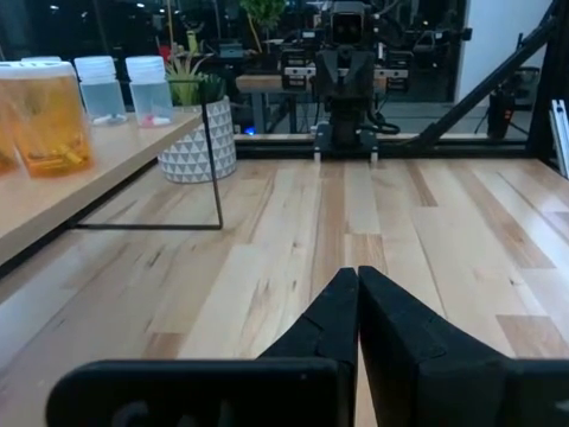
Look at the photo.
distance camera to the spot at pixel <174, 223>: 20.6 inches
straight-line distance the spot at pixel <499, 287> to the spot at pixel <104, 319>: 14.5 inches
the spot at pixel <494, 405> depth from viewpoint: 1.4 inches
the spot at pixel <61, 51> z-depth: 151.3 inches
